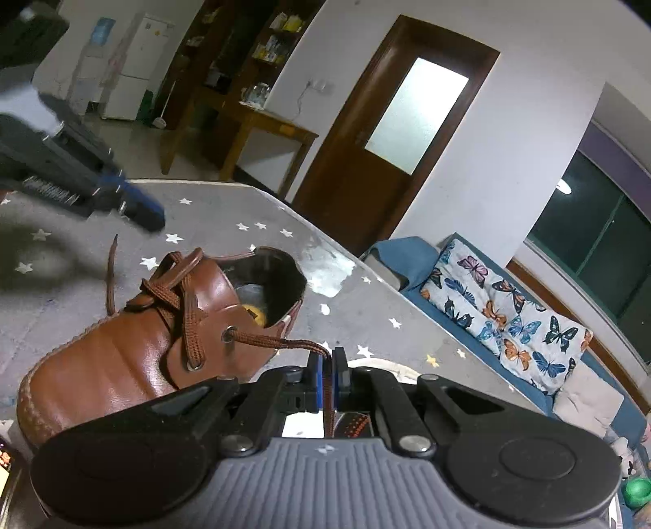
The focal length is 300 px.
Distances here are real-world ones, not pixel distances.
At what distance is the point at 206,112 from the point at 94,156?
410.5 centimetres

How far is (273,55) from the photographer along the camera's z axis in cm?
246.6

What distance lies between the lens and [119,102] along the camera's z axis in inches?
101.16

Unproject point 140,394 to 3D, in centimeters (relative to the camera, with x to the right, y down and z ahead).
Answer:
(-9.7, 6.0, 12.8)

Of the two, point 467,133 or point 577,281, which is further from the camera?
point 577,281

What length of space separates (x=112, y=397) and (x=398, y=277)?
1212mm

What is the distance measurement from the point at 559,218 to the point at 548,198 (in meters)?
0.756

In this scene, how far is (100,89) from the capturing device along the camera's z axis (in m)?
2.490

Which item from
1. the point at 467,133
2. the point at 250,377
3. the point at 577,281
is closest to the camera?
the point at 250,377

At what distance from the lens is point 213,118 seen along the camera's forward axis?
3.464 meters

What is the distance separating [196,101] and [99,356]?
91.56 inches

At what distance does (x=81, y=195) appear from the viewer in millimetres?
154

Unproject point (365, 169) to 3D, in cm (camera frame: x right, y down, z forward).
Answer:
(32.8, -92.1, 236.3)

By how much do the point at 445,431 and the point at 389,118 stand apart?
8.528 ft

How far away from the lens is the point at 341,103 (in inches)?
82.94

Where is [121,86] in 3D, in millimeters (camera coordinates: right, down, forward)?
(-2465, -2352, 2430)

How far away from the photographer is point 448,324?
143.1cm

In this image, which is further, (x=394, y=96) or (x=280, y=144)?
(x=280, y=144)

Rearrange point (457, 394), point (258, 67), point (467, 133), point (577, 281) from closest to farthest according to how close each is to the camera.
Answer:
1. point (457, 394)
2. point (467, 133)
3. point (577, 281)
4. point (258, 67)

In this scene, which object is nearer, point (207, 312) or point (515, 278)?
point (207, 312)

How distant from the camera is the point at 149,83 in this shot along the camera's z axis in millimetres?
2900

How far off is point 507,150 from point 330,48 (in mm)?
1689

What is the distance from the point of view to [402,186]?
7.296 ft
